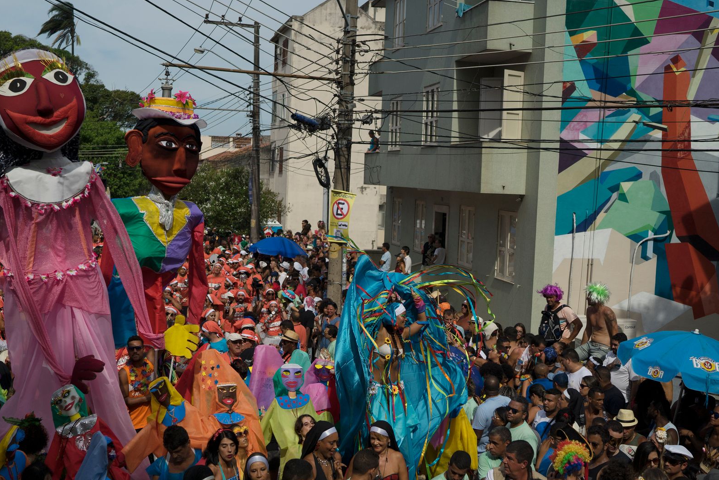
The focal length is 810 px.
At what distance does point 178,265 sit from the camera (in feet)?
26.8

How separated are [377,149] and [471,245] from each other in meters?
5.53

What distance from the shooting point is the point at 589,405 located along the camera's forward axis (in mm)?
7801

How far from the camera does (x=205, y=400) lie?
7500 mm

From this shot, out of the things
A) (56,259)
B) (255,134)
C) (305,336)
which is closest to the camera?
(56,259)

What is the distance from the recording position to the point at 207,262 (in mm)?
18373

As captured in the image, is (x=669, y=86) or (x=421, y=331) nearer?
(x=421, y=331)

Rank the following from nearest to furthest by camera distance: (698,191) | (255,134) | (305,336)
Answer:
1. (305,336)
2. (698,191)
3. (255,134)

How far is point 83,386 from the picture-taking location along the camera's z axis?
6.48 meters

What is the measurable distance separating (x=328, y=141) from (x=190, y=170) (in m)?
6.89

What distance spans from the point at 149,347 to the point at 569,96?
1096 centimetres

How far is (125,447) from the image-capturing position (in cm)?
657

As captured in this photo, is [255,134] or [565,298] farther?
[255,134]

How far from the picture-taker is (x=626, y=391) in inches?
370

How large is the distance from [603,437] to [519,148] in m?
10.5

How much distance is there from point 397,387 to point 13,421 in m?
3.28

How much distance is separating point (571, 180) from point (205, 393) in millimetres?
10648

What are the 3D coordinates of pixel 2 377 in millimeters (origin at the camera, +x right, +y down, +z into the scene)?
(-3936, 1512, 8904)

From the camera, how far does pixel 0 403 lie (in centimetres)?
783

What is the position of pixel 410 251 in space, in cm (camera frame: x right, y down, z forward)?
(156, 35, 2471)

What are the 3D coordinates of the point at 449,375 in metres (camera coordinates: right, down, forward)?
(0.86, 1.29, 7.71)

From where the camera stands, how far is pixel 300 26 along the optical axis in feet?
119

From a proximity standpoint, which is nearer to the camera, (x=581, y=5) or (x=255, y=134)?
(x=581, y=5)
